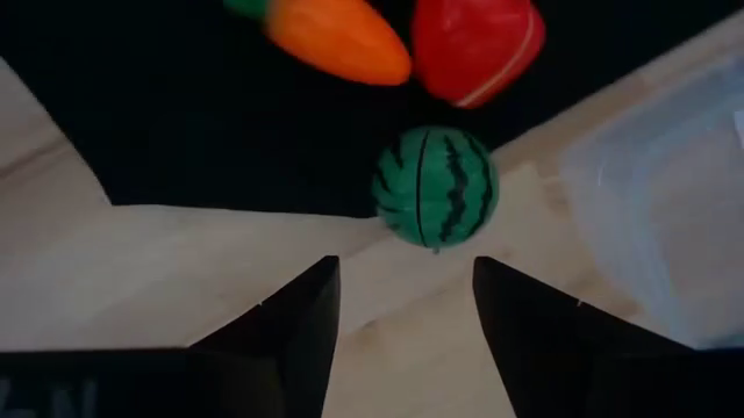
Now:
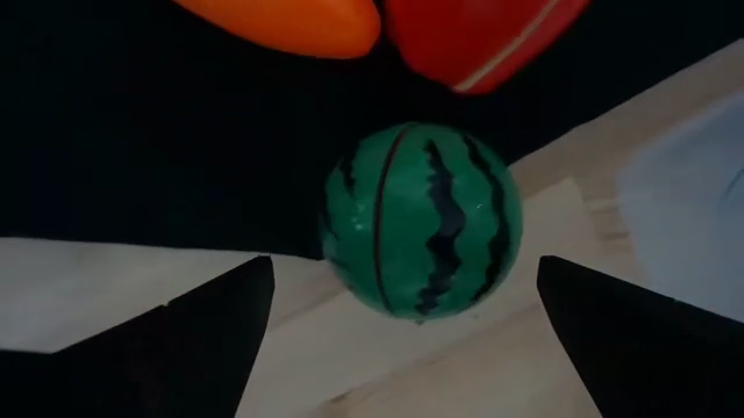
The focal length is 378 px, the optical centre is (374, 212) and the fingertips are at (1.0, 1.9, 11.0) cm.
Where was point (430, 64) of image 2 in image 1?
[442, 90]
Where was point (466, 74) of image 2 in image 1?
[464, 96]
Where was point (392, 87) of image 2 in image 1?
[414, 102]
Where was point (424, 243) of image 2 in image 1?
[445, 194]
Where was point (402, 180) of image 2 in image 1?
[431, 158]
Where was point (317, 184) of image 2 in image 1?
[367, 165]
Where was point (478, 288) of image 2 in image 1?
[475, 222]
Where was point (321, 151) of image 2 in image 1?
[371, 144]
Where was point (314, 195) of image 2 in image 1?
[367, 174]
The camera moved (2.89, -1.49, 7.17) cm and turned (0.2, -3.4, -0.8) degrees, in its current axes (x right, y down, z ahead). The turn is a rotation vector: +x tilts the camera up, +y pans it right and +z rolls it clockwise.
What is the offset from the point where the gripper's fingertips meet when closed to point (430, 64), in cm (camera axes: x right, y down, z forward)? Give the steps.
Match in image 1: (442, 90)
Lens distortion: small
Corrected for the turn = (442, 90) rotated by (-0.2, 3.4, 0.8) degrees = (467, 91)
Disparity in x = 467 − 430 = 37 px
Pixels from centre = 467 − 374 = 93 px
Depth = (focal length × move right − pixels from centre × move ahead) ÷ disparity = (378 × 2.89 − 93 × 7.17) ÷ 37 = (1092.42 − 666.81) ÷ 37 = 425.61 ÷ 37 = 11.5 cm
Right of the camera = (x − centre x) × depth ÷ focal length = (430 − 374) × 11.5 ÷ 378 = 1.7 cm
Down from the camera = (y − centre y) × depth ÷ focal length = (64 − 212) × 11.5 ÷ 378 = -4.5 cm
Offset = (right, down, depth) − fingertips = (1.7, -4.5, 11.5) − (1.0, 1.9, 11.0) = (0.7, -6.4, 0.5) cm
Between the fingers? no
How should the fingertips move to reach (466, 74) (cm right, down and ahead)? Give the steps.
Match in image 1: (464, 96)
Lens distortion: small
Corrected for the turn = (464, 96) rotated by (-0.2, 3.4, 0.8) degrees = (490, 97)
Disparity in x = 490 − 466 = 24 px
Pixels from centre = 490 − 374 = 116 px
Depth = (focal length × move right − pixels from centre × move ahead) ÷ disparity = (378 × 2.89 − 116 × 7.17) ÷ 24 = (1092.42 − 831.72) ÷ 24 = 260.7 ÷ 24 = 10.9 cm
Right of the camera = (x − centre x) × depth ÷ focal length = (466 − 374) × 10.9 ÷ 378 = 2.7 cm
Down from the camera = (y − centre y) × depth ÷ focal length = (74 − 212) × 10.9 ÷ 378 = -4.0 cm
Offset = (right, down, depth) − fingertips = (2.7, -4.0, 10.9) − (1.0, 1.9, 11.0) = (1.7, -5.9, -0.1) cm
Between the fingers? no
